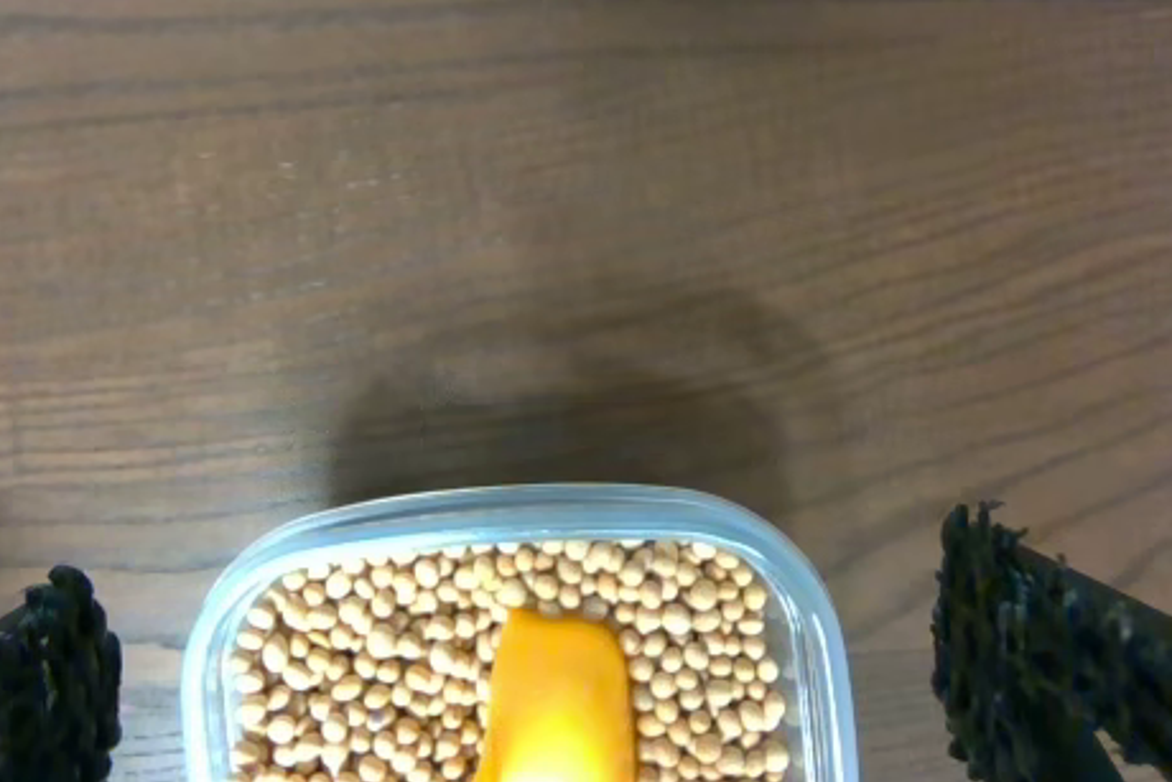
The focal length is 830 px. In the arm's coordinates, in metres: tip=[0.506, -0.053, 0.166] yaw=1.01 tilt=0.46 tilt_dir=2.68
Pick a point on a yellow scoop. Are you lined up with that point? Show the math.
Yellow scoop: at (561, 711)
Where the gripper would land: (517, 484)
Gap right in the picture ~ 0.010 m
Gap up in the picture ~ -0.050 m
Picture right, in the arm's axes = (cos(yaw), sin(yaw)) = (cos(1.01), sin(1.01)) = (0.532, 0.847)
Picture up, in the arm's axes = (-sin(yaw), cos(yaw)) = (-0.847, 0.532)
Move = gap right * picture right + gap up * picture up = 0.010 * (0.532, 0.847) + (-0.050) * (-0.847, 0.532) = (0.048, -0.018) m
Target = tip + move = (0.506, -0.053) + (0.048, -0.018) = (0.554, -0.071) m
Length of the move = sqrt(0.048**2 + (-0.018)**2) = 0.051 m
Lined up (within 0.02 m)? 0.051 >= 0.02, so no
